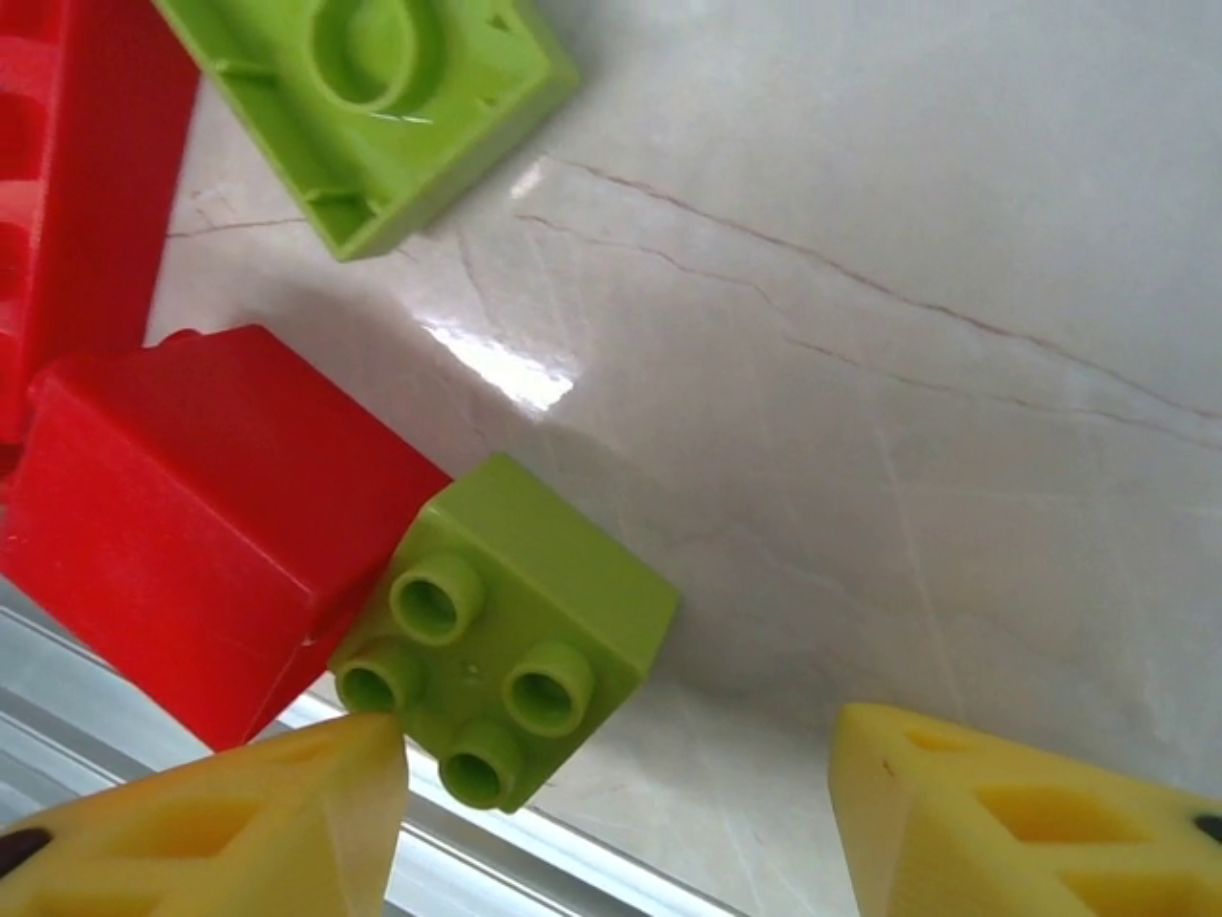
If this image had been mistakenly mirrored left-to-right, on which side of the small green brick at [506, 621] would the square red brick at [191, 516] appear, right or left?
[A] left [B] right
[B]
Dragging the mouse pointer from the small green brick at [506, 621] to the square red brick at [191, 516] in this image, which way would it move, right or left?
[A] right [B] left
[B]
